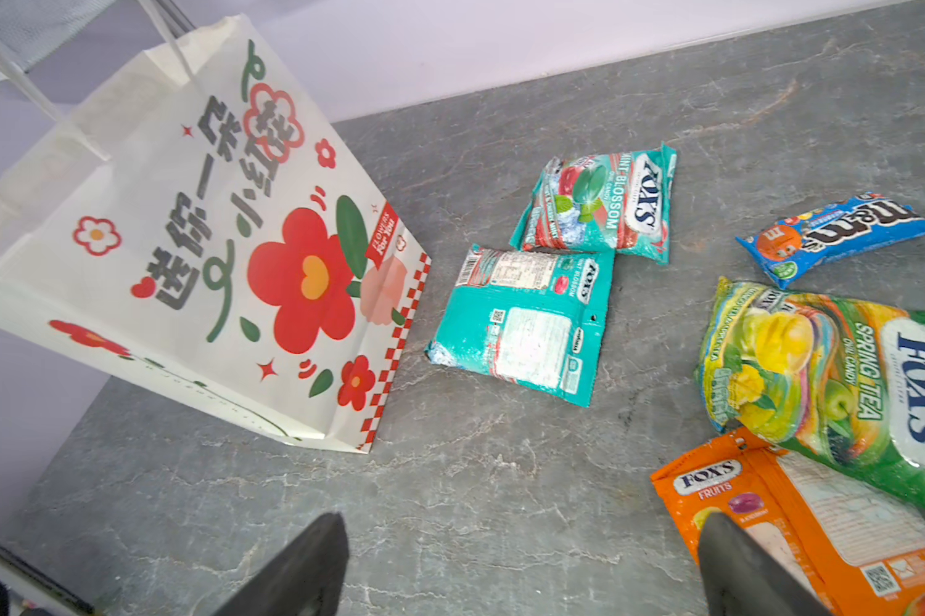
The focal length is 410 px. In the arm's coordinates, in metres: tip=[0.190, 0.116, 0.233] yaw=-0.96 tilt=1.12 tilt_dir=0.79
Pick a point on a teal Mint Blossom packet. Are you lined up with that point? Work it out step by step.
Teal Mint Blossom packet: pixel (602, 206)
Spot straight below the gripper: (640, 587)
Error right in the picture ≈ 0.019 m (as if seen from straight overhead; perspective puts the point's pixel left of the landing spot)
Error up in the picture ≈ 0.283 m
Picture right, in the arm's axes = (cos(yaw), sin(yaw)) = (cos(-0.96), sin(-0.96)) = (0.574, -0.819)
Picture up, in the arm's axes = (-sin(yaw), cos(yaw)) = (0.819, 0.574)
Move = error right · picture right + error up · picture up = 0.019 · (0.574, -0.819) + 0.283 · (0.819, 0.574) = (0.243, 0.147) m
Goal = tip + move = (0.190, 0.116) + (0.243, 0.147) = (0.433, 0.263) m
Distance to move = √(0.243² + 0.147²) = 0.284 m
Lined up (within 0.02 m)? 0.284 ≥ 0.02, so no
